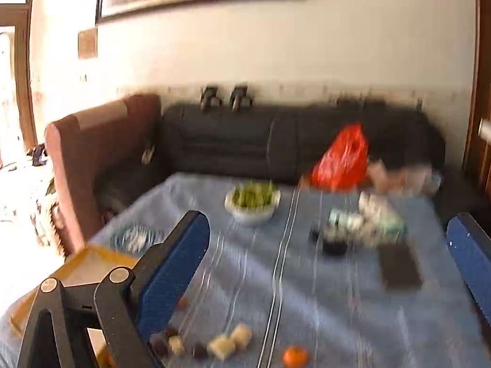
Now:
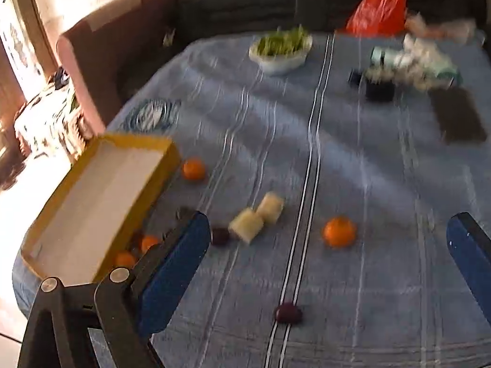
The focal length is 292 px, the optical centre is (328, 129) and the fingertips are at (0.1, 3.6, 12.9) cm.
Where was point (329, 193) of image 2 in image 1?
[288, 329]
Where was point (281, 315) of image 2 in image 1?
out of view
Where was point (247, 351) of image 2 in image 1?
out of view
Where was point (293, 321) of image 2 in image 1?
out of view
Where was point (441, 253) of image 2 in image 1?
out of view
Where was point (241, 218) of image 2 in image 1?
[217, 341]
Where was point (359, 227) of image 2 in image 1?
[311, 355]
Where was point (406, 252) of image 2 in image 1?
out of view
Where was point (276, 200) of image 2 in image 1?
[246, 331]
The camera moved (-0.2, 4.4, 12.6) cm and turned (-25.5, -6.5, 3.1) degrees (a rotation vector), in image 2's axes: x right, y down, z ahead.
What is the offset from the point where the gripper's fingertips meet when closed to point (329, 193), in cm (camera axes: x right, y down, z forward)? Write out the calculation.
Match in image 1: (288, 329)
Lens distortion: too large to triangulate
Depth ≈ 39.3 cm
Right of the camera ≈ 0.3 cm
Down from the camera ≈ 8.8 cm
Offset = (right, down, depth) − fingertips = (0.3, 8.8, 39.3) − (0.1, 3.6, 12.9) = (0.2, 5.2, 26.4) cm
Between the fingers? no
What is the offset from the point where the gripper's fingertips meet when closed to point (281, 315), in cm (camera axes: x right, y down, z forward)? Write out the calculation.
Match in image 1: out of view, so can't triangulate
Depth ≈ 25.4 cm
Right of the camera ≈ -4.8 cm
Down from the camera ≈ 19.2 cm
Offset = (right, down, depth) − fingertips = (-4.8, 19.2, 25.4) − (0.1, 3.6, 12.9) = (-4.9, 15.6, 12.5) cm
Between the fingers? no
